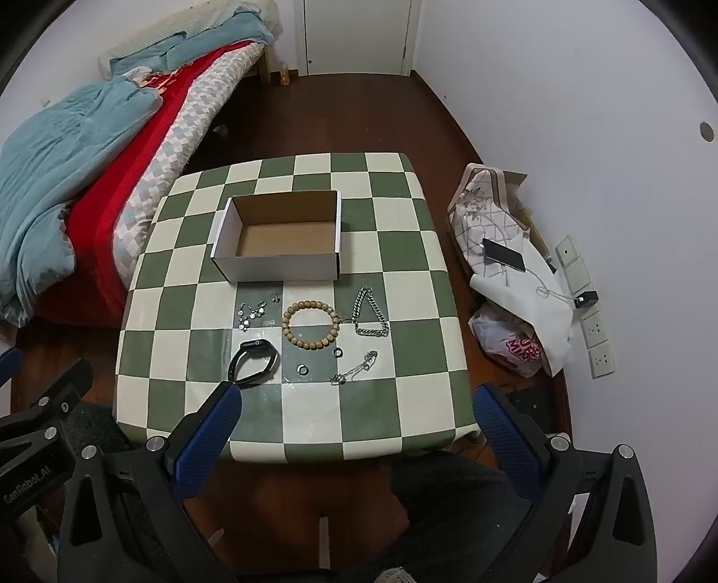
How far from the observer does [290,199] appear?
16.16 inches

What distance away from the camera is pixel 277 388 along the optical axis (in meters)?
0.35

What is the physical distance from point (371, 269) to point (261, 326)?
0.19 m

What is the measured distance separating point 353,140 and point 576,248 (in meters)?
1.16

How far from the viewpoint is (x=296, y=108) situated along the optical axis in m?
1.43

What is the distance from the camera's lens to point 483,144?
1.09 m

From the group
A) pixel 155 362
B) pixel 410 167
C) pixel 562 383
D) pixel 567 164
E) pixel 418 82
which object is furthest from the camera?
pixel 418 82

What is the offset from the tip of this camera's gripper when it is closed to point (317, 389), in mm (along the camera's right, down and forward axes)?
(-54, 76, 221)

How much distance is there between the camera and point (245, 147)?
4.044 feet

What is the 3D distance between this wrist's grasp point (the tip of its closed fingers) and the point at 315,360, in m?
0.25

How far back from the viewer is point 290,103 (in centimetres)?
145.9

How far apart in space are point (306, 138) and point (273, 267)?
1.23 metres

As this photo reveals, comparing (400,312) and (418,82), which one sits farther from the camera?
(418,82)

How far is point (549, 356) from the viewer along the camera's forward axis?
604 millimetres

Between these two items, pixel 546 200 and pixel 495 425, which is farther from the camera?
pixel 546 200

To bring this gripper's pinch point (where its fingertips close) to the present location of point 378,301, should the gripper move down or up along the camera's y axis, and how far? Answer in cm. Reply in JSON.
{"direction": "up", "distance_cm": 4.2}

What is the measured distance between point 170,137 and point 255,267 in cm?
65.5

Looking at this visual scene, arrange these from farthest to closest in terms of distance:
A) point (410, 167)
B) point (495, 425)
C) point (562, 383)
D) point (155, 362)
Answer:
1. point (562, 383)
2. point (410, 167)
3. point (155, 362)
4. point (495, 425)

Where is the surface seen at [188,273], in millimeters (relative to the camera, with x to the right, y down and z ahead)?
(-292, -54, 412)

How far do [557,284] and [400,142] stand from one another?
1073mm

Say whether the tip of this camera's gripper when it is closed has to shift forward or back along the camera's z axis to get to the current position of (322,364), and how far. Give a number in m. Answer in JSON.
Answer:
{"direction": "forward", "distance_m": 0.236}

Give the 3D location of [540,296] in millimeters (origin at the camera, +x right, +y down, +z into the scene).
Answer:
(510, -24, 652)

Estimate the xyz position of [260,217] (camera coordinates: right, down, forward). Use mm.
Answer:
(-165, -150, 437)

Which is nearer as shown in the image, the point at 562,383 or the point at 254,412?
the point at 254,412

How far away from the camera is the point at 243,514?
0.59 meters

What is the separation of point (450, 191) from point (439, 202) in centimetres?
10.7

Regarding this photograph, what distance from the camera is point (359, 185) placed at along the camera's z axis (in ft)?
1.65
